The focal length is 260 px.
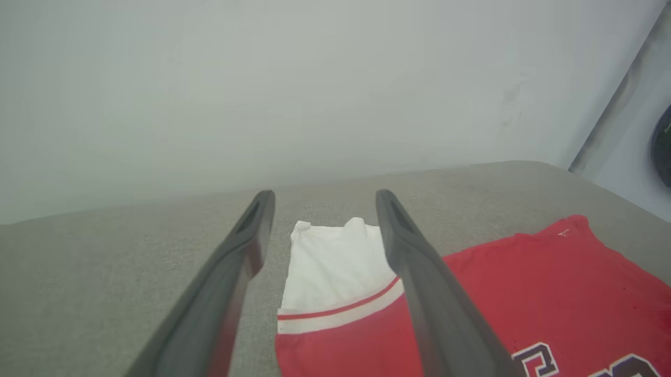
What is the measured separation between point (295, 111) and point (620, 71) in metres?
1.134

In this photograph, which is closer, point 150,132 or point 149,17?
point 149,17

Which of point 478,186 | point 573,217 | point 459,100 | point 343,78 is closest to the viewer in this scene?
point 573,217

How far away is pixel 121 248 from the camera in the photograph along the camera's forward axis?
281 mm

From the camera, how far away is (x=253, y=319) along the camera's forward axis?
8.62 inches

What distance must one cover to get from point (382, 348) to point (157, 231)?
0.941 ft

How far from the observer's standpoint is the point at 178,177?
0.540 meters

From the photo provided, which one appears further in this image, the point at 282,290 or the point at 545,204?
the point at 545,204

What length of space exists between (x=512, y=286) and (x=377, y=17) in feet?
1.654

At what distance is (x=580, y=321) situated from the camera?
23.5cm

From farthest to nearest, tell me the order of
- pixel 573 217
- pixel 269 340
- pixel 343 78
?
pixel 343 78
pixel 573 217
pixel 269 340

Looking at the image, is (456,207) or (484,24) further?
(484,24)

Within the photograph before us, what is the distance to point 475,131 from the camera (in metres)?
0.736

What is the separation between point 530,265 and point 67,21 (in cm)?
72.0

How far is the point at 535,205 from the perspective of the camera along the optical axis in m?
0.411

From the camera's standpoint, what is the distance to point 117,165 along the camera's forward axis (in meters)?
0.490

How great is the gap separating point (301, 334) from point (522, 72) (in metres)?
0.835

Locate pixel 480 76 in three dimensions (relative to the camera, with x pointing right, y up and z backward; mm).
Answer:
(371, 260, -651)

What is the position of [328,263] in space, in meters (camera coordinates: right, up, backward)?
(-0.007, -0.089, -0.269)

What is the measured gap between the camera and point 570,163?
39.97 inches

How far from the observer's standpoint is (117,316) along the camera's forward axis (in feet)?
0.692

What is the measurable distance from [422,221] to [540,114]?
2.426 ft

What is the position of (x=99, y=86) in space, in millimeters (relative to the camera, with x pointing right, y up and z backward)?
(-399, 155, -420)
